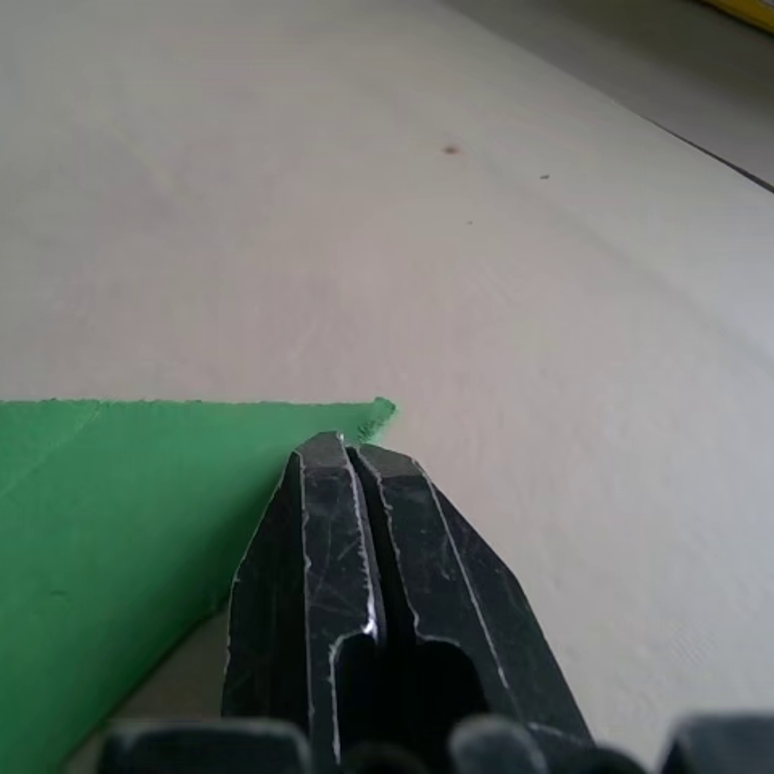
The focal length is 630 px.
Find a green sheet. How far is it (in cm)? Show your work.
Location: (66, 532)
Edge pixels: (90, 402), (91, 729)
Size in the image = sqrt((91 - 90)**2 + (729 - 402)**2) = 327 px
True size ~ 4.9 cm
Depth = focal length * true size / size in the image = 630 * 4.9 / 327 = 9.4 cm
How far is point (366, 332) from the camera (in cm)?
11.8
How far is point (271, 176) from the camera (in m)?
0.142
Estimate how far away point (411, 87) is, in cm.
16.9
